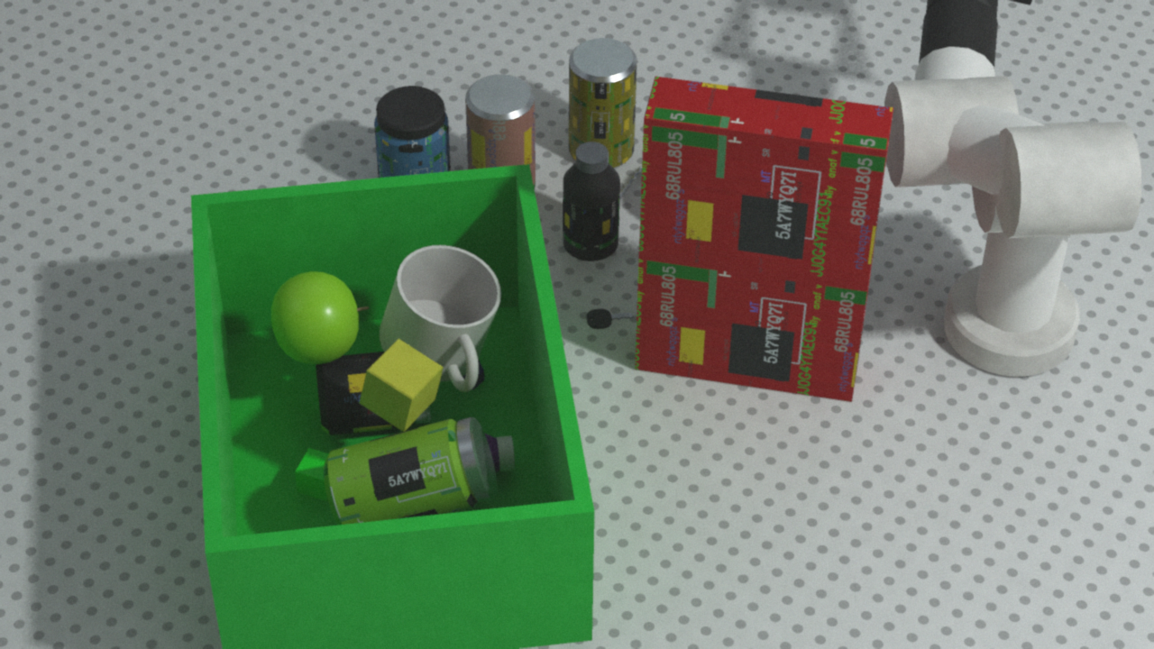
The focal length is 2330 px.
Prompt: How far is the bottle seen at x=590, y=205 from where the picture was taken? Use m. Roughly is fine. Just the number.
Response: 2.2

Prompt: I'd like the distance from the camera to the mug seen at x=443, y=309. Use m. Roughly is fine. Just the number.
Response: 2.1

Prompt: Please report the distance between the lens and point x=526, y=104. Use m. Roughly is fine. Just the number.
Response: 2.2

